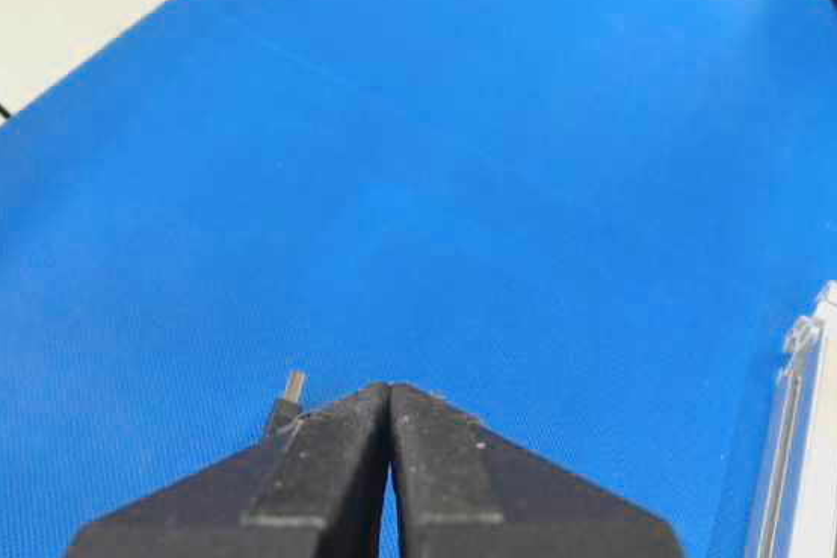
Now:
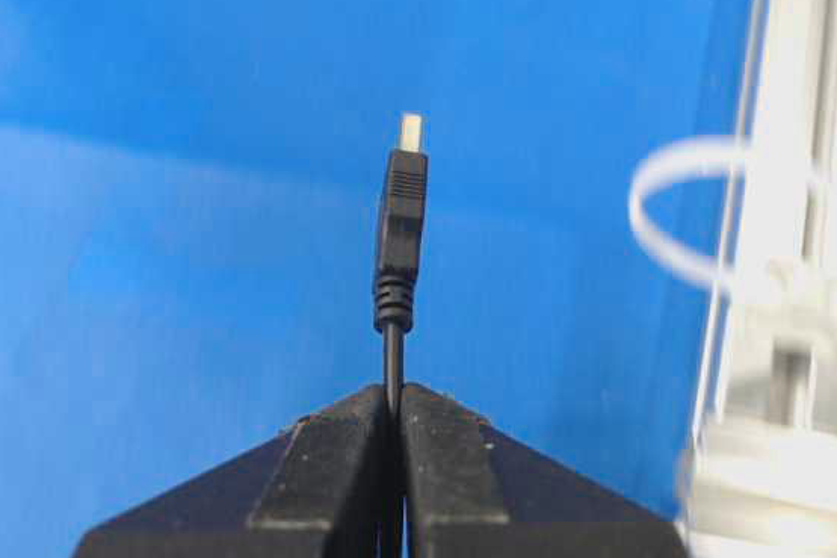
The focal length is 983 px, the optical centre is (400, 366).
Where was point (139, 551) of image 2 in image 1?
on the gripper
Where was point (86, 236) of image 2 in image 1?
out of view
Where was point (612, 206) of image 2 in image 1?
out of view
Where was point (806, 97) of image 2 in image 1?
out of view
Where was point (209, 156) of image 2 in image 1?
out of view
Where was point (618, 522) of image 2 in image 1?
on the gripper
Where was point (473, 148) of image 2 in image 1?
out of view
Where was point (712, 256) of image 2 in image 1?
out of view
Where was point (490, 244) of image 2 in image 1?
out of view
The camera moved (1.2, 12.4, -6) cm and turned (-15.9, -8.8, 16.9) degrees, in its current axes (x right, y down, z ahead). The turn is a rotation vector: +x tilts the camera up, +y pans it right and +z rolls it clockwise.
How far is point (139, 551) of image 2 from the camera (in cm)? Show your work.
Match in image 1: it moves with the camera, so can't triangulate
Depth by eye: about 7.7 cm
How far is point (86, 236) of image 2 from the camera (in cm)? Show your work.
Match in image 1: out of view, so can't triangulate
Depth by eye: about 26.8 cm
